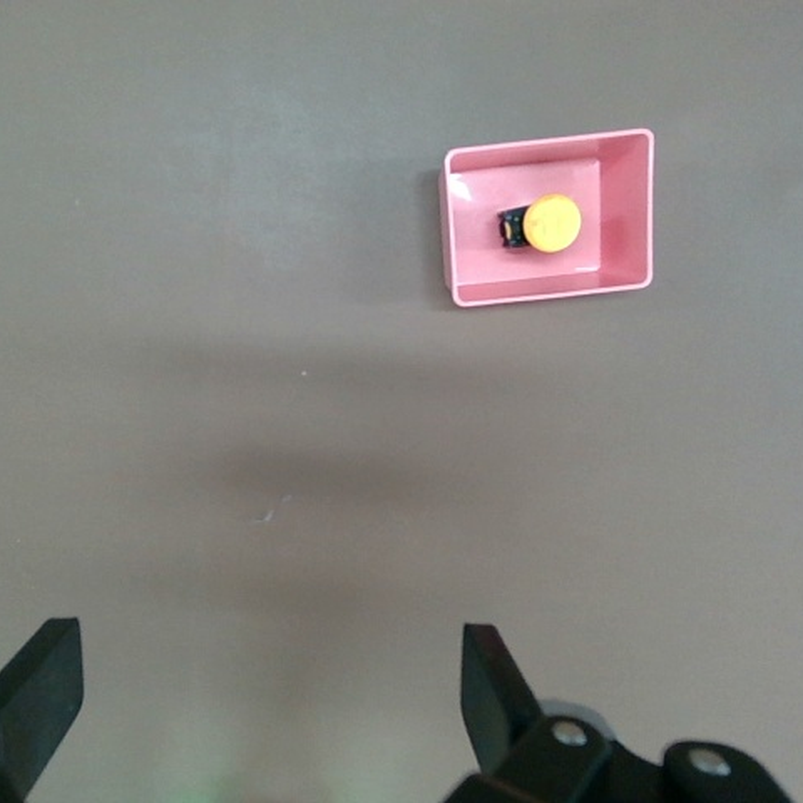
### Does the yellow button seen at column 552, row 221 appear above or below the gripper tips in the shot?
Above.

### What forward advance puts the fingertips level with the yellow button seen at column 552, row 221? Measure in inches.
Approx. 11.8 in.

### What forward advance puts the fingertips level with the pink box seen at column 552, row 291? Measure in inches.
Approx. 12.9 in.

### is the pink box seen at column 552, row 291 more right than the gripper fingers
Yes.

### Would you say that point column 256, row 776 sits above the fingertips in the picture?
No.

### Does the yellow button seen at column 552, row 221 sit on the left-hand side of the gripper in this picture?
No.

